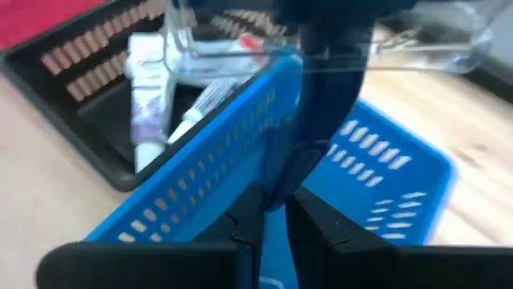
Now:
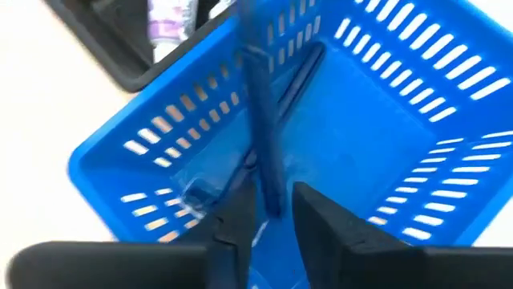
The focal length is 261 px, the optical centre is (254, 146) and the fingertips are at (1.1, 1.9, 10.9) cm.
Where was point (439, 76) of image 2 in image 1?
[364, 154]
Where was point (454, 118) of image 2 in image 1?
[383, 183]
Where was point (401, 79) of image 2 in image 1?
[340, 157]
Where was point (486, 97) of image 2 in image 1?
[400, 168]
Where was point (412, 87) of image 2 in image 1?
[348, 162]
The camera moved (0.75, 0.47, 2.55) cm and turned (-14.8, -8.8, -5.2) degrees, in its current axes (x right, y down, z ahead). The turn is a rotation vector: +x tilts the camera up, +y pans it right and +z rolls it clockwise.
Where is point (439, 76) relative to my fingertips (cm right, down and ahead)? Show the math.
Same point in image 1: (364, 154)
Lens distortion: small
Corrected for the turn = (364, 154) rotated by (14.8, 8.8, 5.2) degrees = (420, 96)
Shift in y = 96 - 76 = 20 px
Pixels from centre = 96 - 146 = -50 px
Depth = (focal length × move down - pixels from centre × move ahead) / shift = (261 × 0.47 - (-50) × 2.55) / 20 = (122.67 - (-127.5)) / 20 = 250.17 / 20 = 12.5 cm
Right of the camera = (x - centre x) × depth / focal length = (439 - 254) × 12.5 / 261 = 8.9 cm
Down from the camera = (y - centre y) × depth / focal length = (76 - 146) × 12.5 / 261 = -3.4 cm
From the fingertips = (right, down, depth) - fingertips = (8.9, -3.4, 12.5) - (1.1, 1.9, 10.9) = (7.8, -5.3, 1.6) cm
If I closed now, would that point be between the fingertips? no
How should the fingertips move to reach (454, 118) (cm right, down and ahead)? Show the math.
Same point in image 1: (383, 183)
Lens distortion: small
Corrected for the turn = (383, 183) rotated by (14.8, 8.8, 5.2) degrees = (435, 130)
Shift in x = 435 - 454 = -19 px
Pixels from centre = 435 - 254 = 181 px
Depth = (focal length × move right - pixels from centre × move ahead) / shift = (261 × 0.75 - 181 × 2.55) / (-19) = (195.75 - 461.55) / (-19) = -265.8 / (-19) = 14.0 cm
Right of the camera = (x - centre x) × depth / focal length = (454 - 254) × 14.0 / 261 = 10.7 cm
Down from the camera = (y - centre y) × depth / focal length = (118 - 146) × 14.0 / 261 = -1.5 cm
From the fingertips = (right, down, depth) - fingertips = (10.7, -1.5, 14.0) - (1.1, 1.9, 10.9) = (9.6, -3.4, 3.1) cm
If I closed now, would that point be between the fingertips? no
